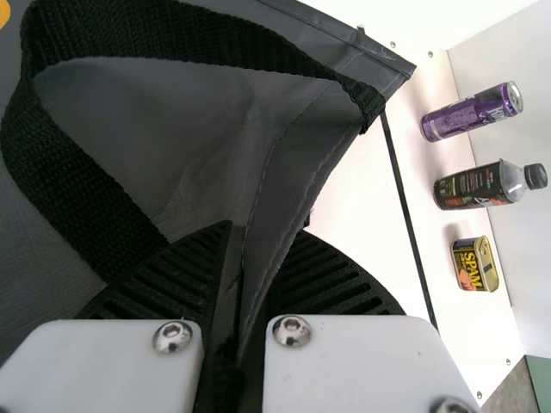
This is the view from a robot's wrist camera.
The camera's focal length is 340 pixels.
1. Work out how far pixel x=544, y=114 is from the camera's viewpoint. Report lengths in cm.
Pixel x=544, y=114 sits about 64 centimetres away.
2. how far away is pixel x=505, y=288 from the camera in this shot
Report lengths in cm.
I'd say 74 centimetres.
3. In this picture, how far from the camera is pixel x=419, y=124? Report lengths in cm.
About 64 centimetres.
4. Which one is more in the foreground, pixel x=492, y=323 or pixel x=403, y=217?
Should be pixel x=403, y=217.
